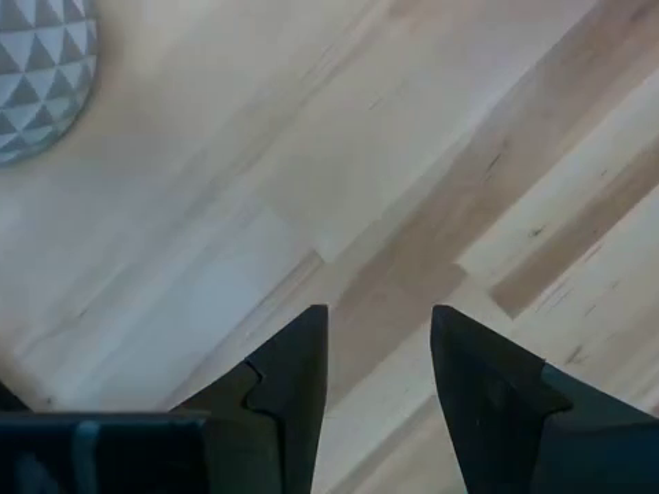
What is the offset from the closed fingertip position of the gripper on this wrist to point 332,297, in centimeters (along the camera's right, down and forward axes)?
(-1.2, 0.6, 12.5)

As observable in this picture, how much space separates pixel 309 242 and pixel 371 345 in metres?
0.064

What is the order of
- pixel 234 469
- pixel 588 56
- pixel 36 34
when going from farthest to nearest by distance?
pixel 588 56 > pixel 36 34 > pixel 234 469

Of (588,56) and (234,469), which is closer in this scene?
(234,469)

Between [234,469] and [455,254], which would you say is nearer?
[234,469]

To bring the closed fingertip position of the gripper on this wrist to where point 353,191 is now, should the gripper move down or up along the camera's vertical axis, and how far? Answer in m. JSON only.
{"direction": "up", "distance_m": 0.049}

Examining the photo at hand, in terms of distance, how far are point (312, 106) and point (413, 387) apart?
15.7 cm

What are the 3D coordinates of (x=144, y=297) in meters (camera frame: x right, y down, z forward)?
(-0.098, 0.027, 0.239)

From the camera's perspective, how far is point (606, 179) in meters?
0.222

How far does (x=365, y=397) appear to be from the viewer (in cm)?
23.8

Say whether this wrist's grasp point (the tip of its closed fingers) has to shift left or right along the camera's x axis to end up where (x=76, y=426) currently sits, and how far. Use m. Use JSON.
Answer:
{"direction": "left", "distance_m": 0.035}

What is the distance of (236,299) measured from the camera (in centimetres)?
23.7

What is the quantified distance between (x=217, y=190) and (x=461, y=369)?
17.9 cm

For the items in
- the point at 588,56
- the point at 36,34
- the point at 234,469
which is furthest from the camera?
the point at 588,56

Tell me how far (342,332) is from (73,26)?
191 millimetres

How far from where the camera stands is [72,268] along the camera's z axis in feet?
0.786

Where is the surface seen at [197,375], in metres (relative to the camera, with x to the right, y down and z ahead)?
(-0.071, 0.069, 0.241)

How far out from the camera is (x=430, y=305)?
232 mm

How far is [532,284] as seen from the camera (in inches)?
8.99

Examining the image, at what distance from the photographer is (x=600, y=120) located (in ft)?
0.721

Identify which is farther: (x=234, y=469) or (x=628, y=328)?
(x=628, y=328)

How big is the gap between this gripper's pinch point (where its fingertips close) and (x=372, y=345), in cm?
13.1

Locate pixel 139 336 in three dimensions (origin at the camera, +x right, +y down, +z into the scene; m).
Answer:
(-0.102, 0.048, 0.241)

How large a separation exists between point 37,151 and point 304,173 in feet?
0.441

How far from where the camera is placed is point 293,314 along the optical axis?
23.6 cm

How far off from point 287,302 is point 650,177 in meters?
0.198

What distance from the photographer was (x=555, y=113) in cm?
22.1
